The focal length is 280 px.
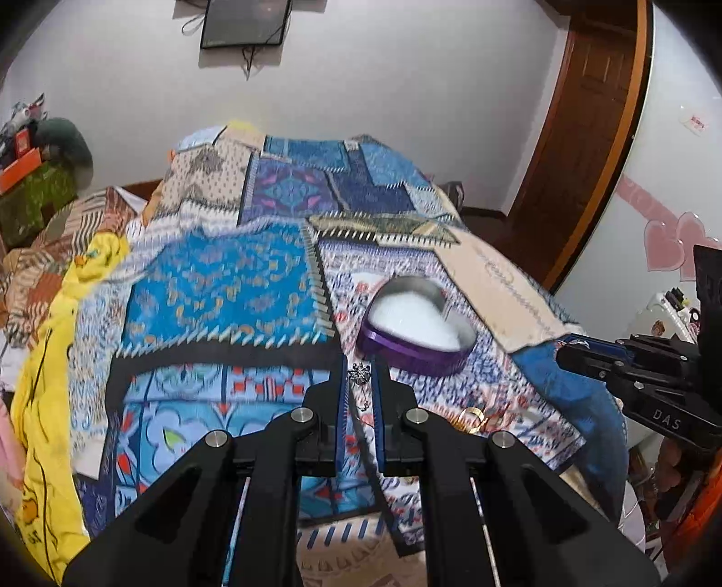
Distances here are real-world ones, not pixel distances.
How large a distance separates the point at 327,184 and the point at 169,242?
38.0 cm

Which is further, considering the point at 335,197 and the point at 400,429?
the point at 335,197

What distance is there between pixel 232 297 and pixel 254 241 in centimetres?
14.0

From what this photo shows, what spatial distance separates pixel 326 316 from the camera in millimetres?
262

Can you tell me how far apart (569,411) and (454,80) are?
70.87 inches

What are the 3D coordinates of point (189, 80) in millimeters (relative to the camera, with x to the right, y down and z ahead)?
(-832, -1030, 861)

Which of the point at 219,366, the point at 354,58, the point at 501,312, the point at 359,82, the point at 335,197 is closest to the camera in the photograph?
the point at 219,366

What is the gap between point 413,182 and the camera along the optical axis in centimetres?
75.4

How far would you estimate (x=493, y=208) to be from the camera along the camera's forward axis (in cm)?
212.3

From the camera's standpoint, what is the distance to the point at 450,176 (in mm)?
1785

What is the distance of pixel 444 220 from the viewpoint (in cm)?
64.5

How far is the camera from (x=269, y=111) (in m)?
1.148

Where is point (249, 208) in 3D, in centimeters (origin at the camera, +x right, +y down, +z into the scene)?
(-21.5, -16.5, 49.5)

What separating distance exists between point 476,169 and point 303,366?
2058mm

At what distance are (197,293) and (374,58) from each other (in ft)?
4.949

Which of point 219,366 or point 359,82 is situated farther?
point 359,82

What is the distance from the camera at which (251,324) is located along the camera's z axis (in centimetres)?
23.7

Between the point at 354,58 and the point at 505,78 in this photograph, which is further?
the point at 505,78

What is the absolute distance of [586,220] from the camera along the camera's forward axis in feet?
2.957

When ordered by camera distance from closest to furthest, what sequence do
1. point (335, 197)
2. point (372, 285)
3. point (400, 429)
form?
point (400, 429)
point (372, 285)
point (335, 197)

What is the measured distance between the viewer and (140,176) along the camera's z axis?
3.530ft

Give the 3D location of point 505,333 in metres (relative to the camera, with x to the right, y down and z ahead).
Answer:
(0.168, 0.047, 0.293)

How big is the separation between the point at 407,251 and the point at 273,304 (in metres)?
0.197
